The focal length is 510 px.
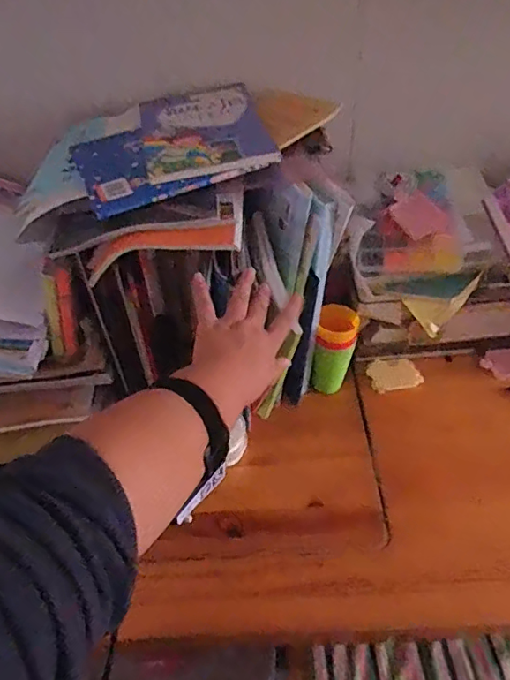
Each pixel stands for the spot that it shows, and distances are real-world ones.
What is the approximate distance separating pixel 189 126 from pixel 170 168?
10.7 cm

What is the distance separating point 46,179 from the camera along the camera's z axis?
0.641 meters

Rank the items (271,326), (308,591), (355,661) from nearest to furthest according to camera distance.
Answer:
(271,326) < (308,591) < (355,661)

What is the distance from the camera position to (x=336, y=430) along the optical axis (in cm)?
71.8

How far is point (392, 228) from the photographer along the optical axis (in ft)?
2.293

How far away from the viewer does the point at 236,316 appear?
1.626 feet

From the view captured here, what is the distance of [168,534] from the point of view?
0.601 m

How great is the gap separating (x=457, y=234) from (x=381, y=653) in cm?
60.9

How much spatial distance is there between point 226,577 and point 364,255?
427mm

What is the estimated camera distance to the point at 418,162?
850mm

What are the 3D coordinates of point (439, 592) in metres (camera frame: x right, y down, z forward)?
(0.198, 0.269, 0.550)

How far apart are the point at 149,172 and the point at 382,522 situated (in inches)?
19.01

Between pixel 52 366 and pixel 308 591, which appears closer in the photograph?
pixel 308 591

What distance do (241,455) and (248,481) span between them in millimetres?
35

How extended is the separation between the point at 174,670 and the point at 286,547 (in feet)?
1.454

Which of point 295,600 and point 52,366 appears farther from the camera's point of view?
point 52,366

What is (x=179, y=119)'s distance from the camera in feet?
2.154

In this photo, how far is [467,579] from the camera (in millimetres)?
552

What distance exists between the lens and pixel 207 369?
425 millimetres

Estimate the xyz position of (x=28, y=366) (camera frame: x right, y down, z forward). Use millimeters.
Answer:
(-277, 33, 630)

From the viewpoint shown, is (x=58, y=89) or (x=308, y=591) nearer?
(x=308, y=591)

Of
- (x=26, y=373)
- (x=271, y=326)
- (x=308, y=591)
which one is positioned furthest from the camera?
(x=26, y=373)

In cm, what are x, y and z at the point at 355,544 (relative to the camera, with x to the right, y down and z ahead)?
(11.6, 23.7, 59.8)
